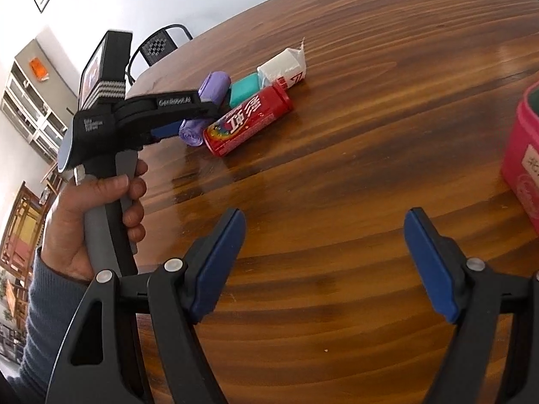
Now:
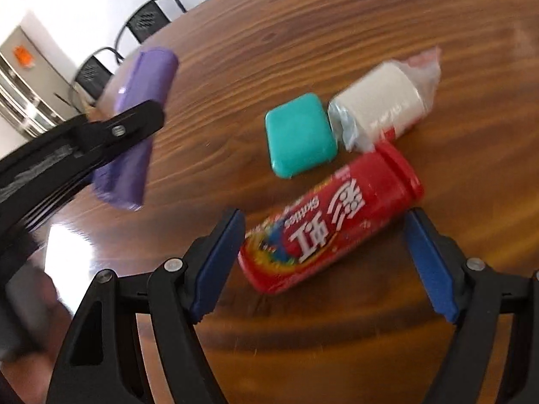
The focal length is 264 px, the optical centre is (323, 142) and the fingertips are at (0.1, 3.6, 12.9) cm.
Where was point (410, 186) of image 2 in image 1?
[283, 100]
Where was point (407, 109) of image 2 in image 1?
[292, 69]
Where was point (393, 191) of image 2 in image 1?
[276, 102]
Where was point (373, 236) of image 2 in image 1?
[265, 123]
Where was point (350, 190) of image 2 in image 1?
[255, 100]
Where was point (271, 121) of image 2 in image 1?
[233, 87]
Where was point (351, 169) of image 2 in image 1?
[257, 93]
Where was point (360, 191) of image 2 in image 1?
[259, 100]
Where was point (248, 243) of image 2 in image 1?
[208, 129]
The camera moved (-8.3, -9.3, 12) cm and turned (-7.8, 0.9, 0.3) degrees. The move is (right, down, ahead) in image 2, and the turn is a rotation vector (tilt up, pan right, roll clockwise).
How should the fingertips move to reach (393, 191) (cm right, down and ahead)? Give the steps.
In image 1: (276, 102)
Lens distortion: small
With the camera's turn undone = (276, 102) rotated by (7.8, -0.9, -0.3) degrees = (270, 64)
Shift in y = 64 - 191 = -127 px
Pixels from centre = 64 - 142 = -78 px
Depth = (focal length · move down - pixels from centre · move ahead) / shift = (264 · (-9.3) - (-78) · 12) / (-127) = (-2455.2 - (-936)) / (-127) = -1519.2 / (-127) = 12.0 cm
Right of the camera = (x - centre x) · depth / focal length = (393 - 323) · 12.0 / 264 = 3.2 cm
Down from the camera = (y - centre y) · depth / focal length = (191 - 142) · 12.0 / 264 = 2.2 cm
Offset = (right, down, depth) - fingertips = (3.2, 2.2, 12.0) - (0.1, 3.6, 12.9) = (3.1, -1.4, -0.9) cm
Would closing now pinch that exact spot? maybe
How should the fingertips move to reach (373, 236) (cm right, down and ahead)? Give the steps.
In image 1: (265, 123)
Lens distortion: small
With the camera's turn undone = (265, 123) rotated by (7.8, -0.9, -0.3) degrees = (259, 86)
Shift in y = 86 - 236 = -150 px
Pixels from centre = 86 - 142 = -56 px
Depth = (focal length · move down - pixels from centre · move ahead) / shift = (264 · (-9.3) - (-56) · 12) / (-150) = (-2455.2 - (-672)) / (-150) = -1783.2 / (-150) = 11.9 cm
Right of the camera ≈ 2.3 cm
Down from the camera ≈ 4.5 cm
Offset = (right, down, depth) - fingertips = (2.3, 4.5, 11.9) - (0.1, 3.6, 12.9) = (2.2, 0.9, -1.0) cm
Would closing now pinch that exact spot? maybe
